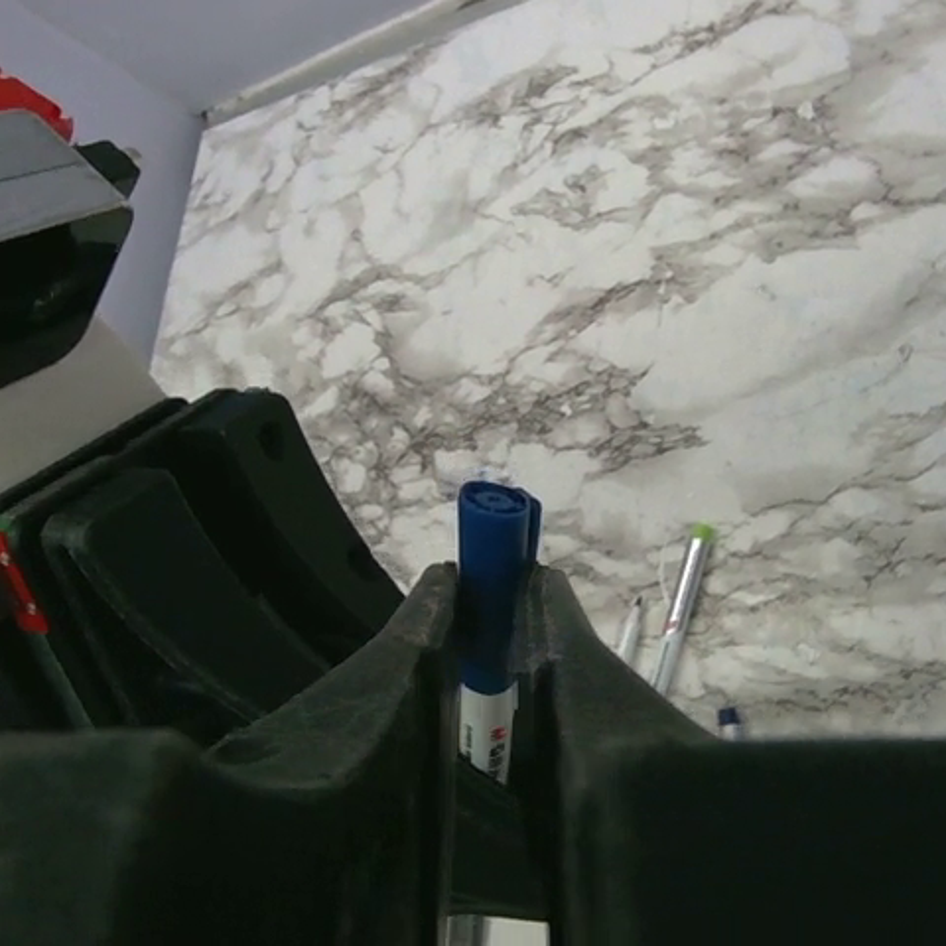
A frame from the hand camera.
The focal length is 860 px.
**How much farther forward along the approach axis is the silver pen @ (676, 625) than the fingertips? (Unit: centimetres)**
13.1

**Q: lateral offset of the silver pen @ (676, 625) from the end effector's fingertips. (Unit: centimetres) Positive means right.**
7.8

